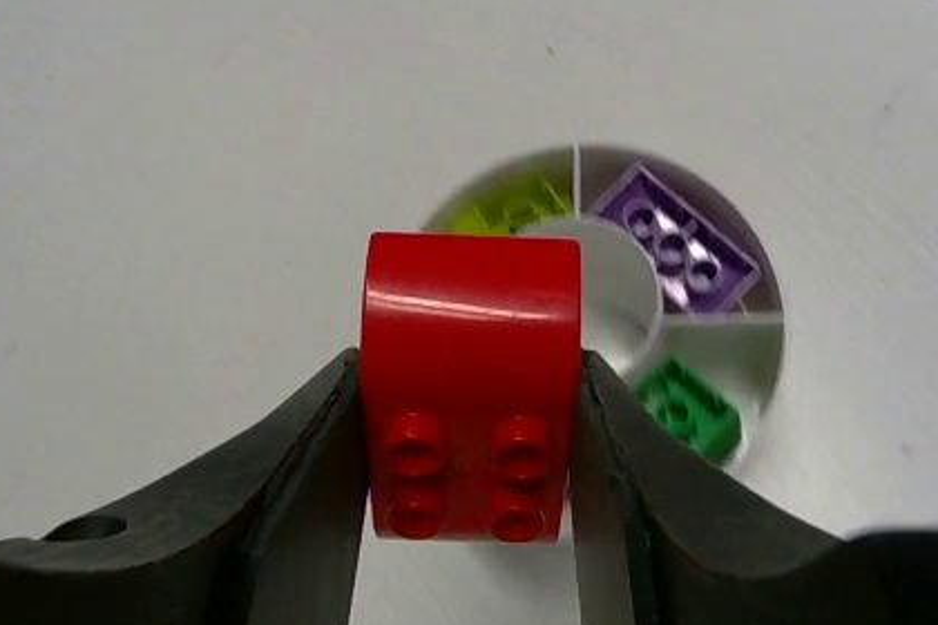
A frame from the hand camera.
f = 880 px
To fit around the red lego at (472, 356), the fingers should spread 1.2 inches.
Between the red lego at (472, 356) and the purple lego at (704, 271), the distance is 8.7 inches.
